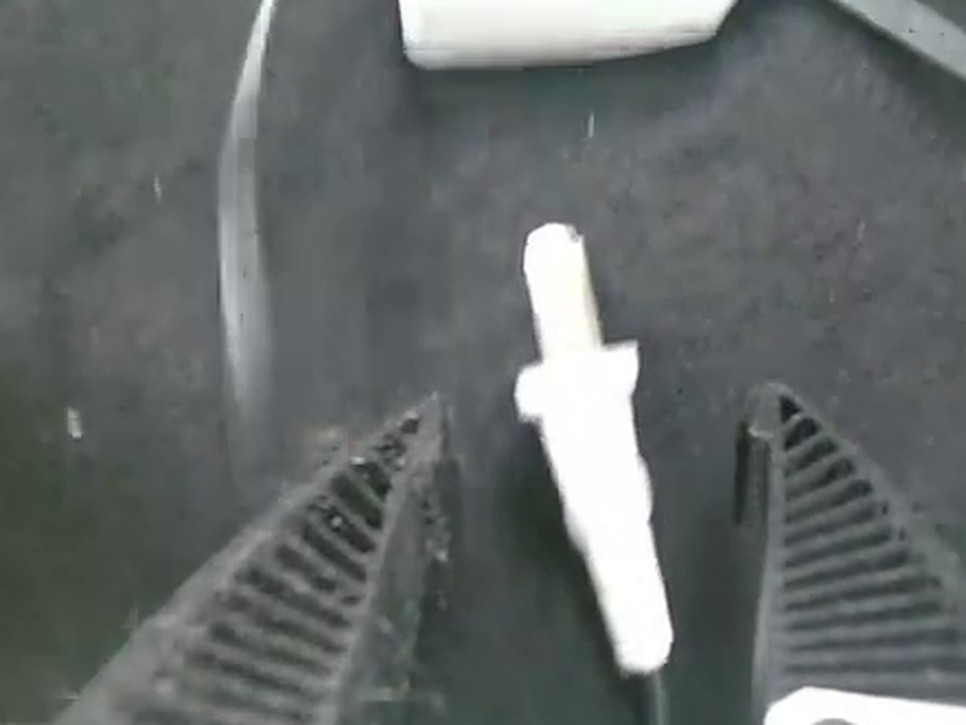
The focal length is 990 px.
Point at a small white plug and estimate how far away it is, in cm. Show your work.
Pixel: (581, 384)
Edges: (557, 223), (609, 636)
Size in pixels = √((609 − 557)² + (636 − 223)²) = 416 px
Actual size ≈ 5.6 cm
Depth = focal length × actual size ÷ size in pixels = 990 × 5.6 ÷ 416 = 13.3 cm
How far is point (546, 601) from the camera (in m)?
0.13
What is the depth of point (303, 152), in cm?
14.1
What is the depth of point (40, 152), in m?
0.14
